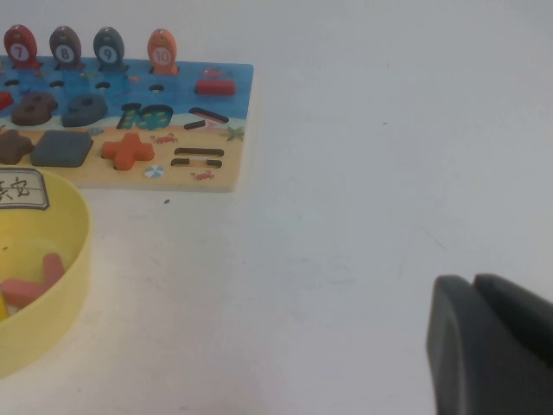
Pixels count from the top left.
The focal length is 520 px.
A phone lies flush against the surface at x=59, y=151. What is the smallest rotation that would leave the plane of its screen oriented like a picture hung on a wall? Approx. 88 degrees
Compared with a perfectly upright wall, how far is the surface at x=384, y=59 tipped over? Approx. 90 degrees
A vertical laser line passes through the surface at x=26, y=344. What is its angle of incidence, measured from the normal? Approx. 74 degrees
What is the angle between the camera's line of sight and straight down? Approx. 49 degrees
